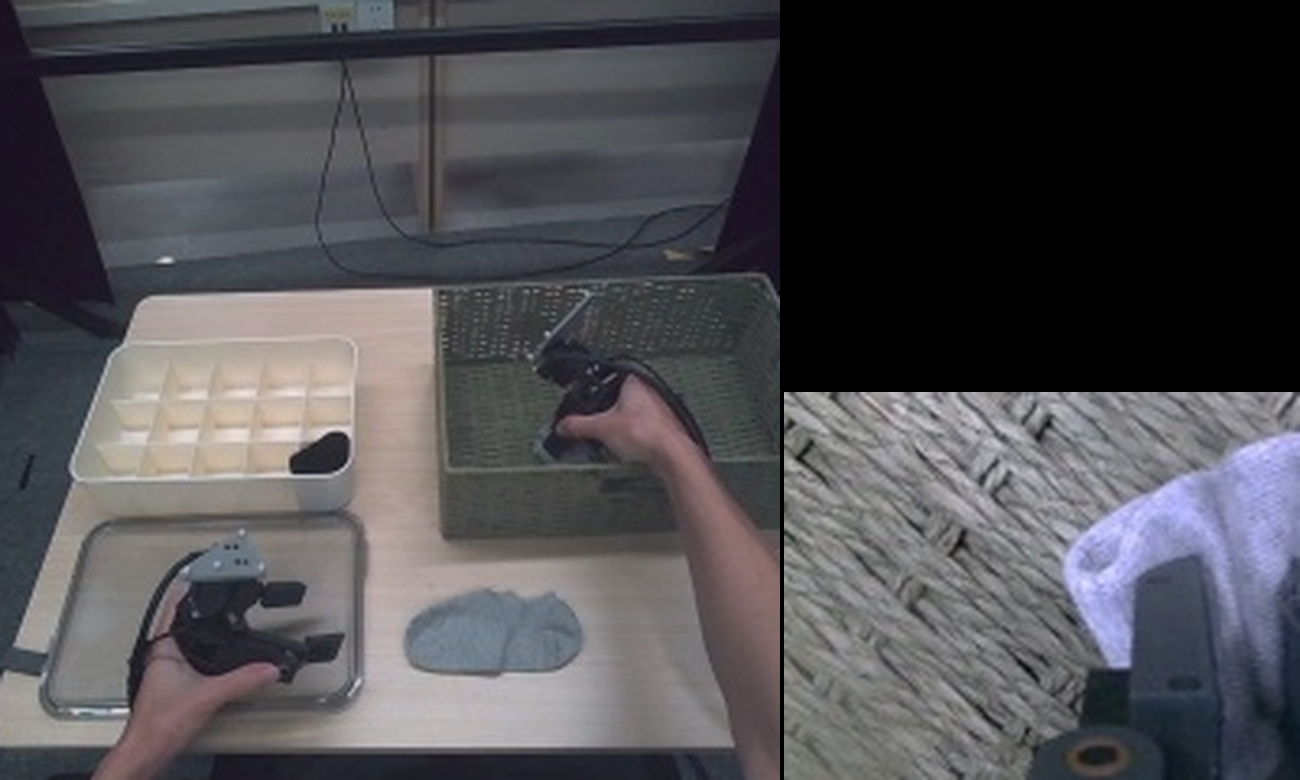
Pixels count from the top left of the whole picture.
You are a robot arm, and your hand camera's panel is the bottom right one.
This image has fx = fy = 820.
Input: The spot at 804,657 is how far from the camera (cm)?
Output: 13.4 centimetres
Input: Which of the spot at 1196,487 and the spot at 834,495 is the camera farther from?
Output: the spot at 834,495
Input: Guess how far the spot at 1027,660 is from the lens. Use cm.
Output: 12.4 centimetres
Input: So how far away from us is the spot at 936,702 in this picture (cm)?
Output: 12.8 centimetres
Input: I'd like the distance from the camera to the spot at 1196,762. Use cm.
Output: 7.6 centimetres
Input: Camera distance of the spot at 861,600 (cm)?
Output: 13.0 centimetres
